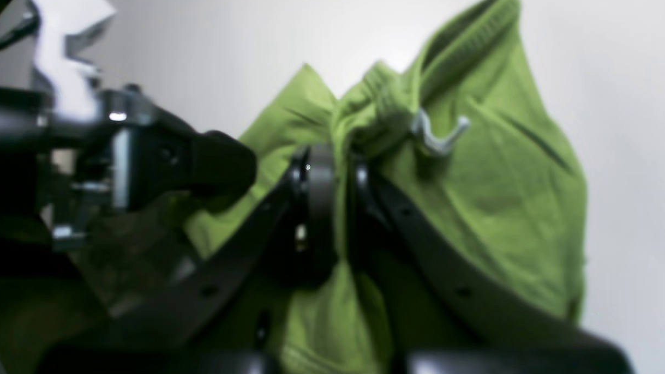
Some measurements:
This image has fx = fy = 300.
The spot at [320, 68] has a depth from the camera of 23.7 cm.
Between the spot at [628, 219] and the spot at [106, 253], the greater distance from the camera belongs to the spot at [106, 253].
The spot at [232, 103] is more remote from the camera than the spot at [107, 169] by 10.2 cm.
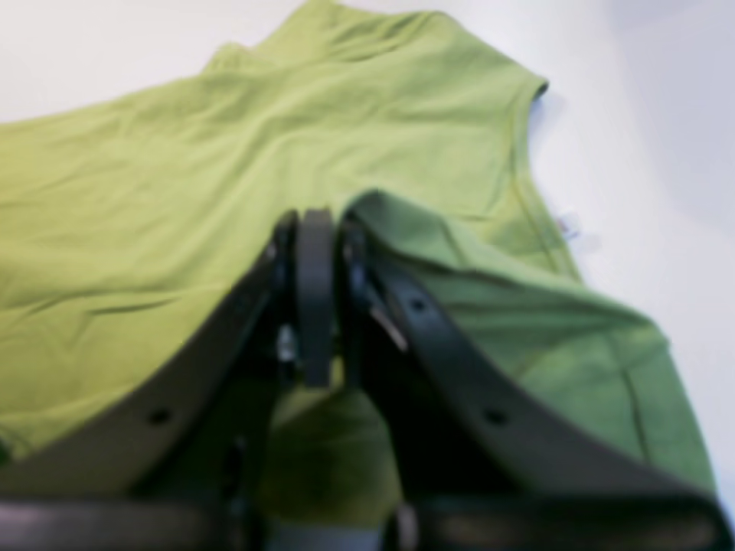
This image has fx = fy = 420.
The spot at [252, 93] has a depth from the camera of 31.3 cm.
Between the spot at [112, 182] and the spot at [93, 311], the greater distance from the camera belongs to the spot at [112, 182].
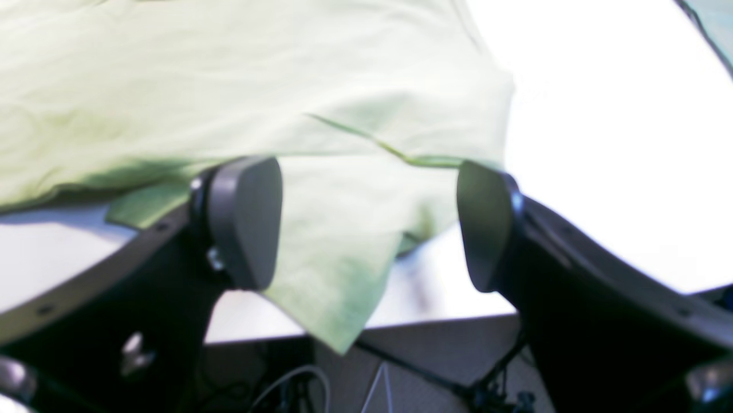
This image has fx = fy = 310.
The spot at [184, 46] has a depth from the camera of 22.6 cm.
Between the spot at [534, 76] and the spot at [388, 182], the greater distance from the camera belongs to the spot at [534, 76].
